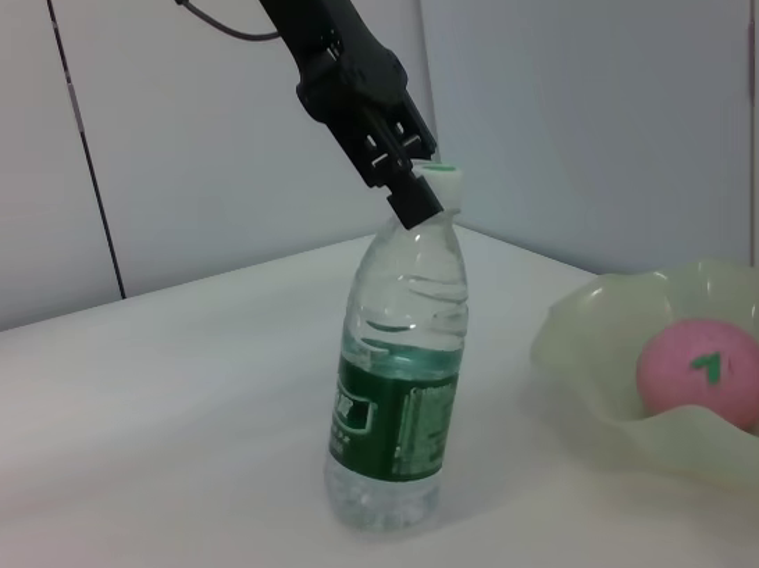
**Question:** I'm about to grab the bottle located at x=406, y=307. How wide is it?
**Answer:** approx. 0.058 meters

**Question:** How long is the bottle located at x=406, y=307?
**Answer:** approx. 0.187 meters

